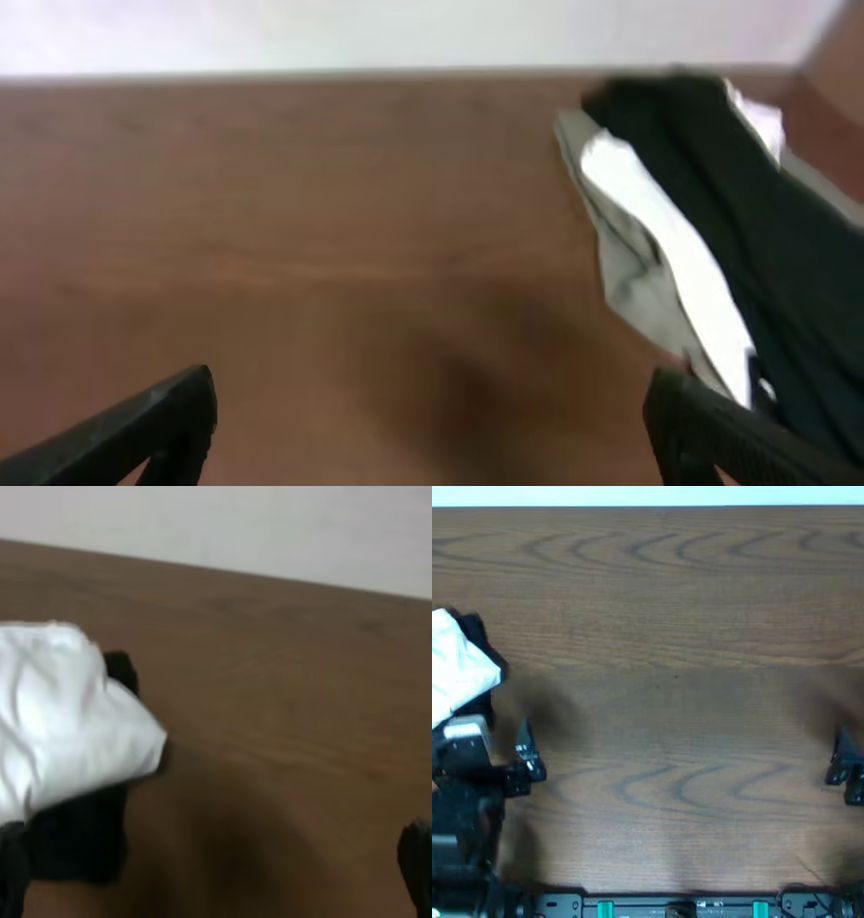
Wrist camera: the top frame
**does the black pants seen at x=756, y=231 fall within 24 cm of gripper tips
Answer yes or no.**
no

